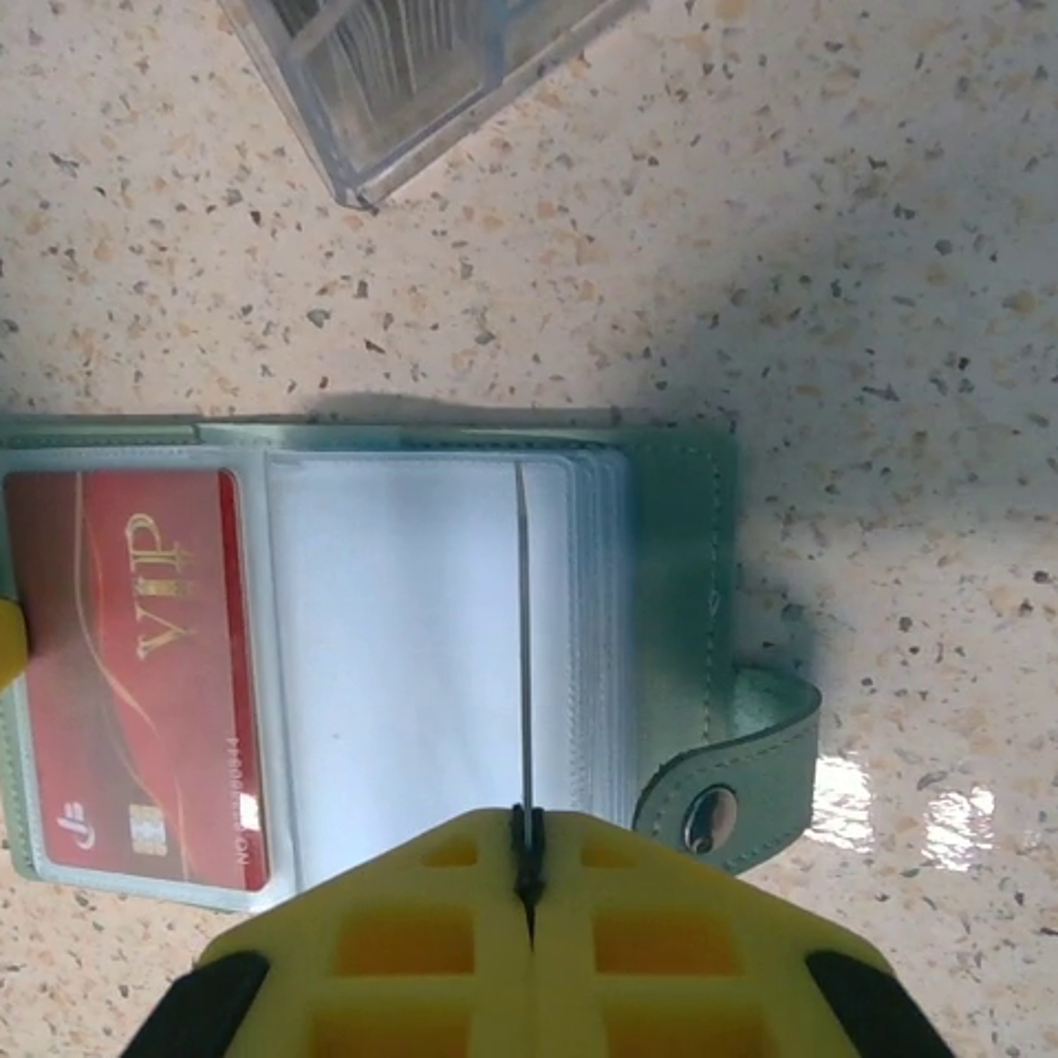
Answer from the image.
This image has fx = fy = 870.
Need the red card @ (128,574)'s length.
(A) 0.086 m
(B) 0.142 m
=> A
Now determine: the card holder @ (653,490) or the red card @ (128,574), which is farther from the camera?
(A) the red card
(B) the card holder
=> A
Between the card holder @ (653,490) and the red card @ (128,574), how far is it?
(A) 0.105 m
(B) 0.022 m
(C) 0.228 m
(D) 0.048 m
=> A
